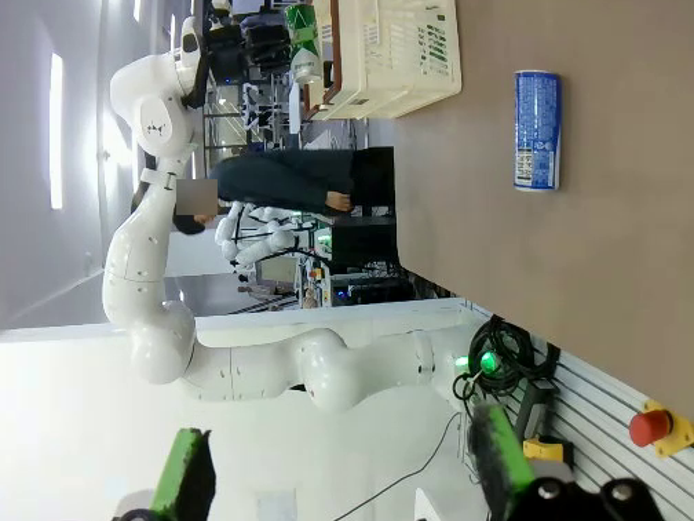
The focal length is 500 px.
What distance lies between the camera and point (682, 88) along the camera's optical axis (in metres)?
0.326

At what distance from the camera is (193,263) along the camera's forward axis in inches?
237.89

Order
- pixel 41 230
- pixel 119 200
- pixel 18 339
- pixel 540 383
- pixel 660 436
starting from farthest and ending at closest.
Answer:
1. pixel 119 200
2. pixel 41 230
3. pixel 18 339
4. pixel 540 383
5. pixel 660 436

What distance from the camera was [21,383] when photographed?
1.758 meters

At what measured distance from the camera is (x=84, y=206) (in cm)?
342.8

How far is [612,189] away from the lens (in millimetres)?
436

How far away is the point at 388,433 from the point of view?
2.135 meters

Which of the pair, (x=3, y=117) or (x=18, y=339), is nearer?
(x=18, y=339)

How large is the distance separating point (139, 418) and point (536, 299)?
1806 millimetres

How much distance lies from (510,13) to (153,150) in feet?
1.942

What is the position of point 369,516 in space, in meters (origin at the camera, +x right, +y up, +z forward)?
(0.112, -1.234, 2.175)

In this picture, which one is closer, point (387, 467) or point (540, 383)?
point (540, 383)

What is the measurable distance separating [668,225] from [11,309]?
2795 millimetres

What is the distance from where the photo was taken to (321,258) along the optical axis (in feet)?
10.244

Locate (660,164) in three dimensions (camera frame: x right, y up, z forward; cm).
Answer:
(27.3, 8.7, 36.8)

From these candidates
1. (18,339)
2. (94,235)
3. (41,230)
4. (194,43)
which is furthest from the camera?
(94,235)

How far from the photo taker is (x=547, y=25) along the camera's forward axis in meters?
0.503

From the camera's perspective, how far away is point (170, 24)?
5.431 meters

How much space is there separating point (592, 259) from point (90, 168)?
393.4 cm

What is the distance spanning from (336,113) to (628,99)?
66.1 centimetres

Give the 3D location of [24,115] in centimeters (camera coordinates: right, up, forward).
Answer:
(-190.8, 89.1, 241.9)

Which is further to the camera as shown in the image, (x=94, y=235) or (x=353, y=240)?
(x=94, y=235)

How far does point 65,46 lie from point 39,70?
1.730 ft
